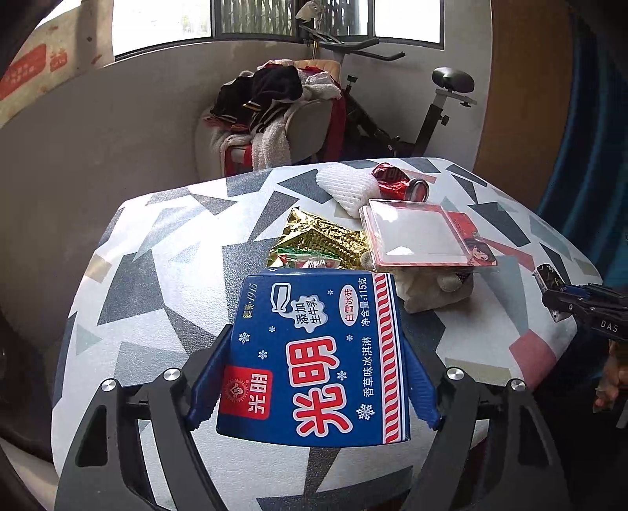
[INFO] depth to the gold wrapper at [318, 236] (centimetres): 26.7
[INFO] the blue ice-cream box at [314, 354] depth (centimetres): 9.6
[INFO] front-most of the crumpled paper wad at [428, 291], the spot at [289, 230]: crumpled paper wad at [428, 291]
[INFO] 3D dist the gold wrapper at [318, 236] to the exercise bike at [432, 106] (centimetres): 102.9
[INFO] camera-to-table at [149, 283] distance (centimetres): 26.4
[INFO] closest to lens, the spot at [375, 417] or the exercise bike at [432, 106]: spot at [375, 417]
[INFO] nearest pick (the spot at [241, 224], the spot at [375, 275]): spot at [375, 275]
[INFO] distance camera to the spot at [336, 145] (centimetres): 99.8
